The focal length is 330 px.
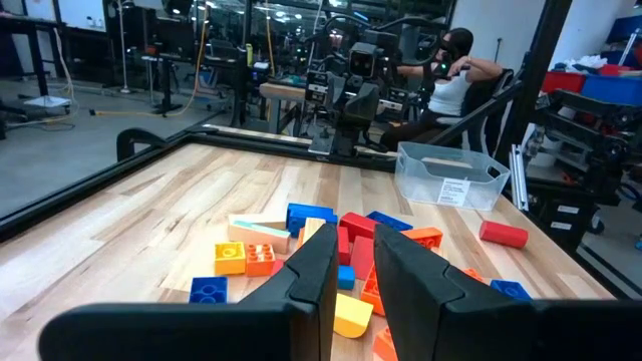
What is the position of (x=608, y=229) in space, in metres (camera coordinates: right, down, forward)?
(1.846, 0.299, 2.085)

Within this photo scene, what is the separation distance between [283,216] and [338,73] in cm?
27.1

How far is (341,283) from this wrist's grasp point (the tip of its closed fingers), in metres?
0.214

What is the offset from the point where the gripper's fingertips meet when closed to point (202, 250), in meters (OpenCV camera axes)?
(-0.135, 0.049, 0.221)

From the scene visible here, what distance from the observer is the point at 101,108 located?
10.121 feet

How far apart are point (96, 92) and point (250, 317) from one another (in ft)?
14.624

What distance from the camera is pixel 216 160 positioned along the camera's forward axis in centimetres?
53.4

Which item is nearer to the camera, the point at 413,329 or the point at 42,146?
the point at 413,329

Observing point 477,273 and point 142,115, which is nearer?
point 477,273

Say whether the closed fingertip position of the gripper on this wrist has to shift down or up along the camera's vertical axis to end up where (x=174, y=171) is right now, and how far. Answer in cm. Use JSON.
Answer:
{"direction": "up", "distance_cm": 3.6}

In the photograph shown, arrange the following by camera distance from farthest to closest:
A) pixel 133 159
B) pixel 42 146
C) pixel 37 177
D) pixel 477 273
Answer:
1. pixel 42 146
2. pixel 37 177
3. pixel 133 159
4. pixel 477 273

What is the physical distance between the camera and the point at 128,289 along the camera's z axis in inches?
10.75

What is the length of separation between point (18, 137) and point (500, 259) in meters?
3.185

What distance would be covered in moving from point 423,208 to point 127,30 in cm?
361.6

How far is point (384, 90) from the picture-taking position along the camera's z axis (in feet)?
1.763

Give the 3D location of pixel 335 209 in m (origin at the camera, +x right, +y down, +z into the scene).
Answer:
(0.016, 0.035, 0.441)

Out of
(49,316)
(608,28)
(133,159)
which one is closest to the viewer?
(49,316)

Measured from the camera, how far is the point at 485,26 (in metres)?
2.938

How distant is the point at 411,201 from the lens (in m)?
0.492

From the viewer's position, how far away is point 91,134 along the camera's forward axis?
8.566ft

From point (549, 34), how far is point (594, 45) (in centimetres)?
314.0

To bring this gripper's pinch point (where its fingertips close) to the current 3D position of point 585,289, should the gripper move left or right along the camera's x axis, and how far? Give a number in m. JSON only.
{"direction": "right", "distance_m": 0.277}

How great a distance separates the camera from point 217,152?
56.1cm

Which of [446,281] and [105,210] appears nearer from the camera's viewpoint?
[446,281]

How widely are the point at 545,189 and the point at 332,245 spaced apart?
2.687 feet

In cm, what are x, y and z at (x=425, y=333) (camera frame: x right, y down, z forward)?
(2.0, 3.0, 6.5)

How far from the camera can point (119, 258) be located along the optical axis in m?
0.305
